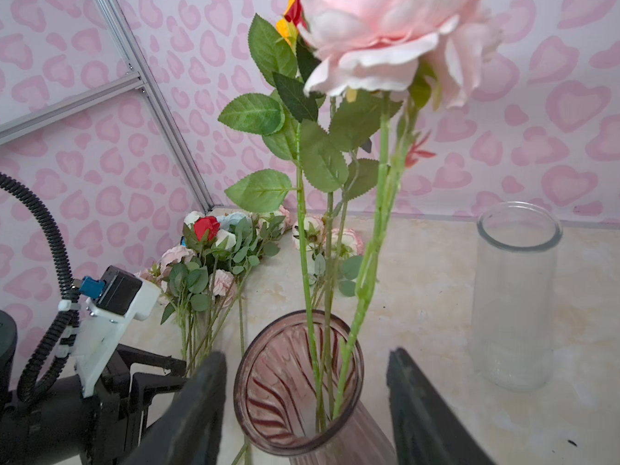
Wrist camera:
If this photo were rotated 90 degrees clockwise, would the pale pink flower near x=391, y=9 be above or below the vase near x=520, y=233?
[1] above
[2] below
1
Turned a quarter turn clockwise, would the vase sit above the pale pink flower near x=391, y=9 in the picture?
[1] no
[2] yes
1
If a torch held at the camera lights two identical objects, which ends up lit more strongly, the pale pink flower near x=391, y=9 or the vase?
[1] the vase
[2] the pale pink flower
2
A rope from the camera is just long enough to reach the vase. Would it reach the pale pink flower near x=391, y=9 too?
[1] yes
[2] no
1
